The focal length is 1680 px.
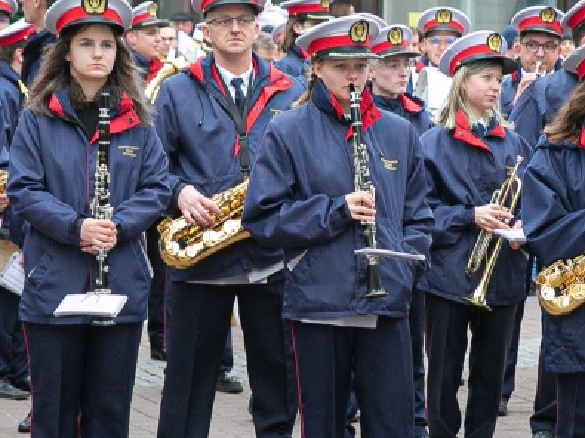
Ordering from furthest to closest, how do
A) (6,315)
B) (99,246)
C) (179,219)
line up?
1. (6,315)
2. (179,219)
3. (99,246)

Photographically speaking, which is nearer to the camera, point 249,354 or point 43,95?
point 43,95

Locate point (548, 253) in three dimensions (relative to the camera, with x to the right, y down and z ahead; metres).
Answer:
(1.08, 0.15, 7.03)

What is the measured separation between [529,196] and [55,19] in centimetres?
213

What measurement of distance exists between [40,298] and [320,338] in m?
1.13

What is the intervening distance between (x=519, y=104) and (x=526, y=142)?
47cm

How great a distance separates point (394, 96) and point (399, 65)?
0.21 m

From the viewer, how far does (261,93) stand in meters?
8.08

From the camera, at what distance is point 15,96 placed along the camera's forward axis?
327 inches

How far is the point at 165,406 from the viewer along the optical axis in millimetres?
7673

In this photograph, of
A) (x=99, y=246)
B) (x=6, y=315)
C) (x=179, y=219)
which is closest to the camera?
(x=99, y=246)

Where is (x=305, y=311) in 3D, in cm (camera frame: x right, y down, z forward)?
(5, 37, 672)

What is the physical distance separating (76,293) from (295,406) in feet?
8.37

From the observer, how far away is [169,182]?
23.6 ft

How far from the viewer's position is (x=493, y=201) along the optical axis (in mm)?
8365

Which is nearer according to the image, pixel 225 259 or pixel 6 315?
pixel 225 259

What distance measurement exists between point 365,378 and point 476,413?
1366 millimetres

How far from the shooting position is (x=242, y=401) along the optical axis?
423 inches

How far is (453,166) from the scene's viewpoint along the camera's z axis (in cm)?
841

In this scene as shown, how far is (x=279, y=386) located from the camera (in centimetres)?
795

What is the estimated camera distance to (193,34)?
555 inches

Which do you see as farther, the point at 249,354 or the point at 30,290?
the point at 249,354

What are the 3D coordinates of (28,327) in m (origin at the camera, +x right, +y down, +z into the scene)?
(-1.05, 0.43, 6.74)
